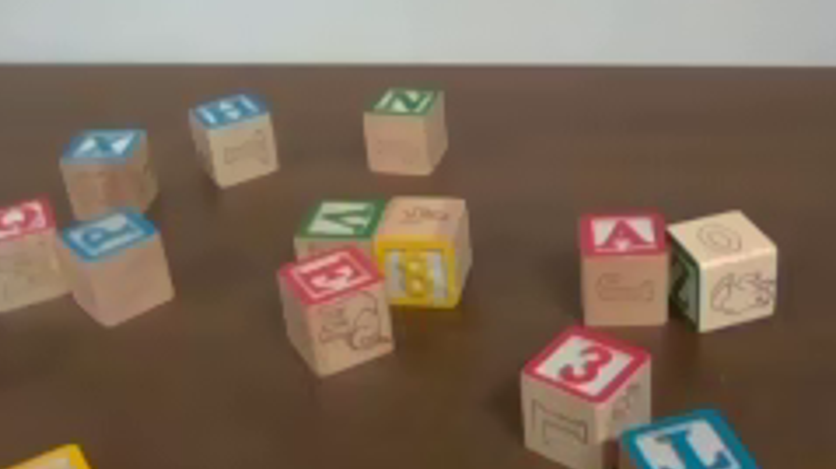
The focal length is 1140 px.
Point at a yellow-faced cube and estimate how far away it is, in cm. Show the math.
Position in the image: (428, 222)
Opposite edges: (423, 197), (423, 306)
Span in the image = 306 − 197 = 109 px
True span ≈ 4.1 cm
Depth = focal length × true span ÷ span in the image = 1140 × 4.1 ÷ 109 = 42.9 cm
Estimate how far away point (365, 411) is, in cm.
38.2
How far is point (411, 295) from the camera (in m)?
0.428
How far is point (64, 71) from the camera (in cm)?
65.9
